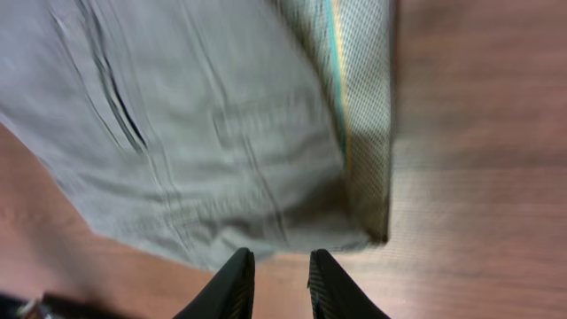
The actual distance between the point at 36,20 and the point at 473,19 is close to 9.9 in.
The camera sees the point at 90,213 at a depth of 11.7 in.
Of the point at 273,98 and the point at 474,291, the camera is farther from the point at 474,291.
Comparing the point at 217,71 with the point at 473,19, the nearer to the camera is the point at 473,19.
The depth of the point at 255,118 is 6.7 in.
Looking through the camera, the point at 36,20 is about 7.4 in away.
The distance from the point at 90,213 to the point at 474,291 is 13.6 in.
